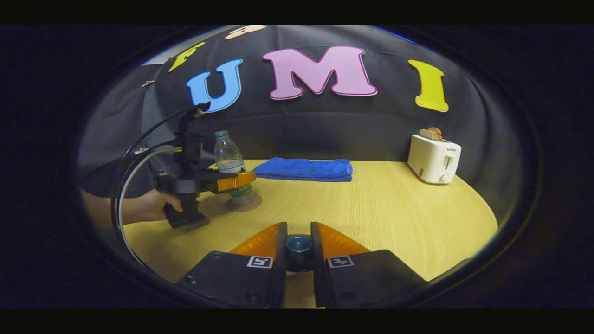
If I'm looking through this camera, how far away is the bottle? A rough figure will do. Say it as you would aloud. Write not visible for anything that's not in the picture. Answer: Thirty centimetres
